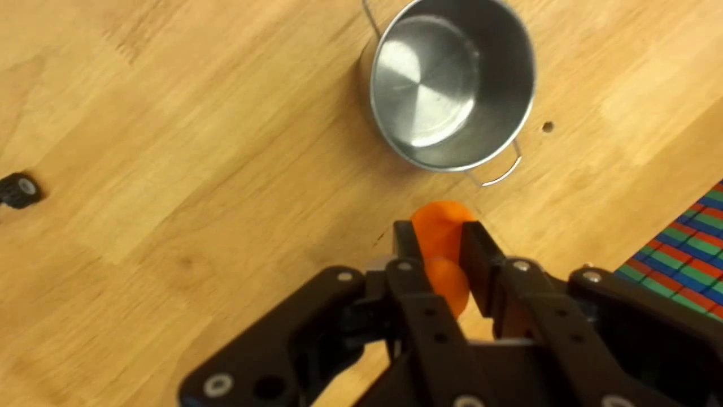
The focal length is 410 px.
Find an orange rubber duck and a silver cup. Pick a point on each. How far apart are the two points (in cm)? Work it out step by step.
Orange rubber duck: pixel (445, 283), depth ≈ 15.4 cm
Silver cup: pixel (429, 84), depth ≈ 28.6 cm
Offset across the image ≈ 11.4 cm
Depth offset = 28.6 - 15.4 = 13.2 cm
Total distance = √(offset across the image² + depth offset²) = √(11.4² + 13.2²) = 17.4 cm
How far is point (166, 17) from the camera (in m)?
0.248
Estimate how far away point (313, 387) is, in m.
0.104
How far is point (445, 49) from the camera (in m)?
0.280
